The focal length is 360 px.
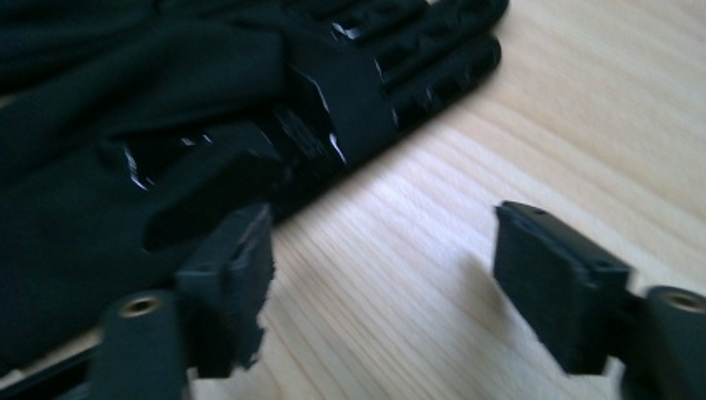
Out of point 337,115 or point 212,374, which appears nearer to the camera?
point 212,374

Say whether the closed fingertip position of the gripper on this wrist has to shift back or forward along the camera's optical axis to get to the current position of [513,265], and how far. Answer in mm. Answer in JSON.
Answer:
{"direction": "back", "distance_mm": 28}

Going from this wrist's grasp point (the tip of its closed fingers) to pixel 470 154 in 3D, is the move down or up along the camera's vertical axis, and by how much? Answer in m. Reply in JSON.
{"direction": "up", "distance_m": 0.026}

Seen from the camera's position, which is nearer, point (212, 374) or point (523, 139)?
point (212, 374)

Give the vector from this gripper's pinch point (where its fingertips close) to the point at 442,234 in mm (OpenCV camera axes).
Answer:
(21, 3, 6)

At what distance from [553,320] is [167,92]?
13.6 cm

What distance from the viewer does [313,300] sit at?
0.109 meters

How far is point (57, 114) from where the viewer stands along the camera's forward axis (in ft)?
0.397

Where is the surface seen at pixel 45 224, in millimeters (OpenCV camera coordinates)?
(-94, 7, 110)

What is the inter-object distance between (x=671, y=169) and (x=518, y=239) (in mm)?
92

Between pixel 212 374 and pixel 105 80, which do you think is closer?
pixel 212 374

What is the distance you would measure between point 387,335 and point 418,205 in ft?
0.144

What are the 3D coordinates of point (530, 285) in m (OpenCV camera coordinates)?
(0.039, 0.018, 0.078)

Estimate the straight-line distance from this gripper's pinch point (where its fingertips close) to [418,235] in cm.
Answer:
1.5

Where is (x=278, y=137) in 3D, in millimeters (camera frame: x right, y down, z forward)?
(-26, -22, 128)

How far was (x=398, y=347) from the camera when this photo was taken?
0.103 meters

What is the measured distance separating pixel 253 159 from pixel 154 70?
0.164 ft

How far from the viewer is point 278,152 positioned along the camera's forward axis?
12.5 cm

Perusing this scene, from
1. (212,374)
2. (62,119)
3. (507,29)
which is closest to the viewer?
(212,374)

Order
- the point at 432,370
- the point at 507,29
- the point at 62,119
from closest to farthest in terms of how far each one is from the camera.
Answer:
the point at 432,370 < the point at 62,119 < the point at 507,29

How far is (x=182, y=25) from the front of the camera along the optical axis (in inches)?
5.22

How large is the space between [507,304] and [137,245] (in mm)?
114

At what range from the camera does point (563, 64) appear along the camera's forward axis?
0.155 meters

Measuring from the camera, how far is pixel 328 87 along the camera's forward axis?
0.133 m

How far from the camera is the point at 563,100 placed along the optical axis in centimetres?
14.5

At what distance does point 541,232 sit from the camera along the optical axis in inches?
3.00

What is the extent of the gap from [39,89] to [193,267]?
111mm
